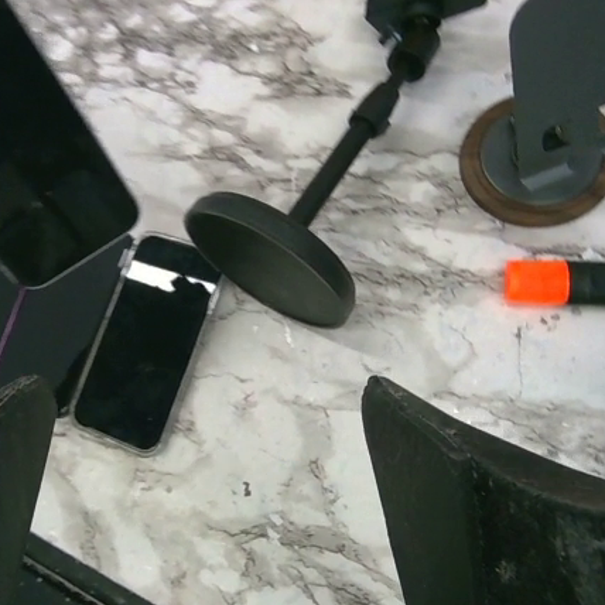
> What is the longest dimension of the phone at 134,372, in m? Format: JSON
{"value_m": 0.147}
> Between the small stand at 543,153 and the brown disc at 512,211, how far is it, in m? Format: JSON
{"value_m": 0.057}
> Depth-wise, the phone at 134,372 or the small stand at 543,153: which comes first? Format: JSON
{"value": "small stand"}
